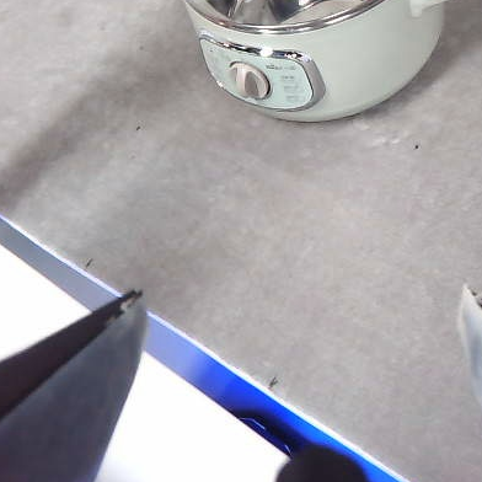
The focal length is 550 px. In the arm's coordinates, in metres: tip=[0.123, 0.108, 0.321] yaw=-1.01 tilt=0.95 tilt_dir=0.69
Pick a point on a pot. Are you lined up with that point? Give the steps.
Pot: at (328, 76)
Spot straight below the gripper: (385, 467)
Gap right in the image ≈ -0.024 m
Gap up in the image ≈ 0.293 m
Image right, in the arm's axes = (cos(yaw), sin(yaw)) = (cos(-1.01), sin(-1.01)) = (0.532, -0.847)
Image up, in the arm's axes = (-sin(yaw), cos(yaw)) = (0.847, 0.532)
Move = gap right · image right + gap up · image up = -0.024 · (0.532, -0.847) + 0.293 · (0.847, 0.532) = (0.235, 0.176) m
Goal = tip + move = (0.123, 0.108) + (0.235, 0.176) = (0.358, 0.284) m
Length of the move = √(0.235² + 0.176²) = 0.294 m
Lined up (within 0.02 m)? 0.294 ≥ 0.02, so no
